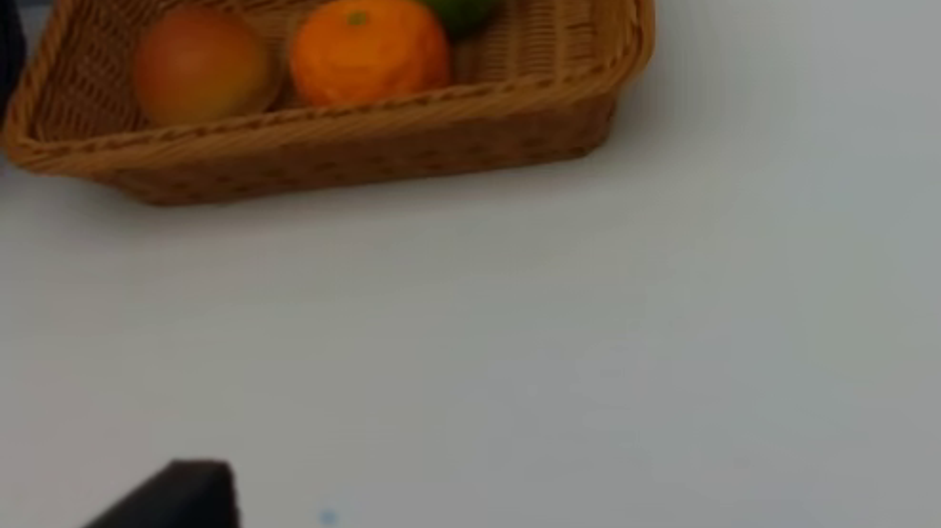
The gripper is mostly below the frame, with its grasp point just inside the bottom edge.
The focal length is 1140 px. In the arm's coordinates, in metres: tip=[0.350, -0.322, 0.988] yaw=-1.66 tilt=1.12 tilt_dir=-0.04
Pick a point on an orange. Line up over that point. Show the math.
Orange: at (370, 46)
Going straight down, the gripper lands: below the picture
Error right in the picture ≈ -0.131 m
Error up in the picture ≈ 0.346 m
Picture right, in the arm's axes = (cos(yaw), sin(yaw)) = (cos(-1.66), sin(-1.66)) = (-0.089, -0.996)
Picture up, in the arm's axes = (-sin(yaw), cos(yaw)) = (0.996, -0.089)
Move = error right × picture right + error up × picture up = -0.131 × (-0.089, -0.996) + 0.346 × (0.996, -0.089) = (0.356, 0.100) m
Target = tip + move = (0.350, -0.322) + (0.356, 0.100) = (0.706, -0.222) m
Length of the move = √(0.356² + 0.100²) = 0.370 m
Lined up before the move (within 0.02 m)? 0.370 ≥ 0.02, so no
